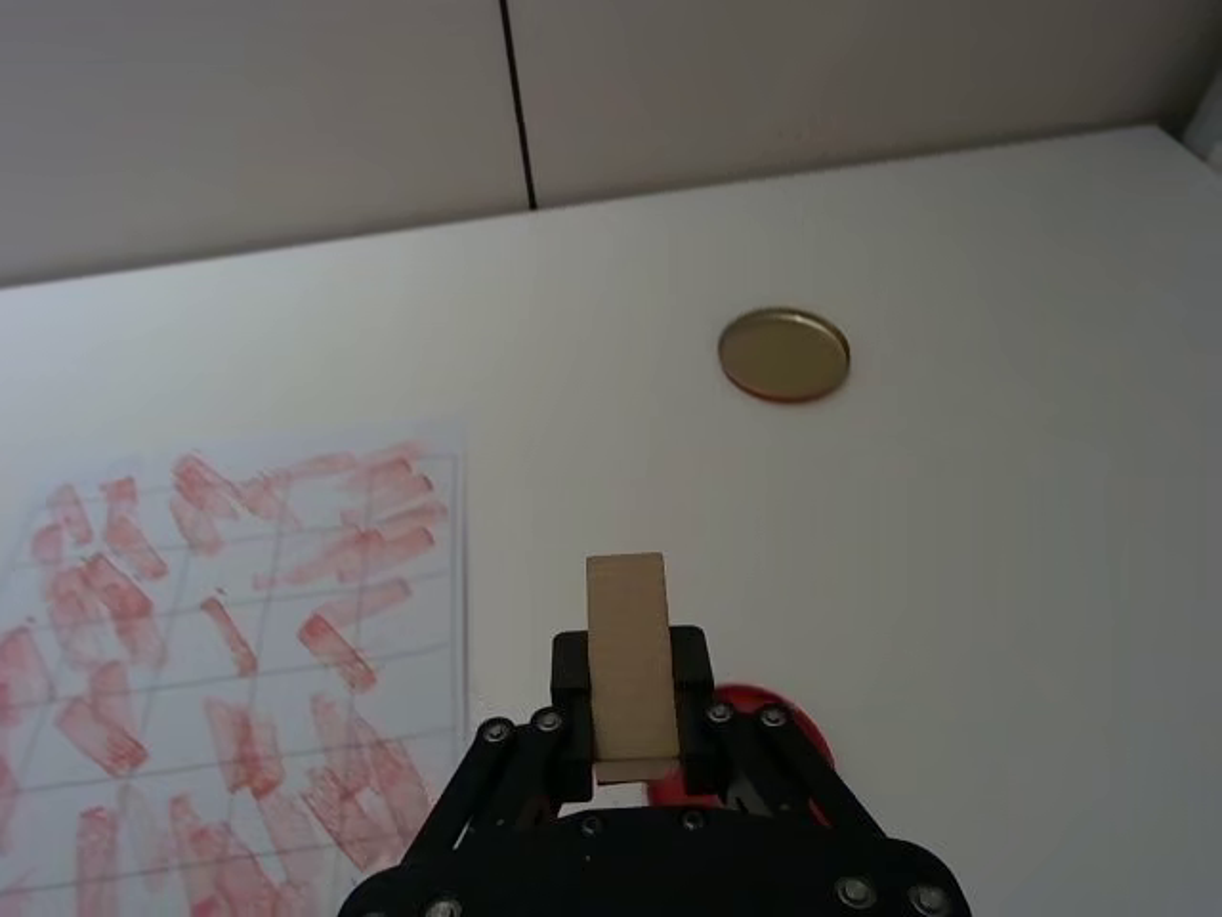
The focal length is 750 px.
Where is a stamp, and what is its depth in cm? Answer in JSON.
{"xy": [629, 660], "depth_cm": 16.2}
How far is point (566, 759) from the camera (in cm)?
14.7
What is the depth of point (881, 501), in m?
0.324
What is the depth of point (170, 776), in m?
0.266
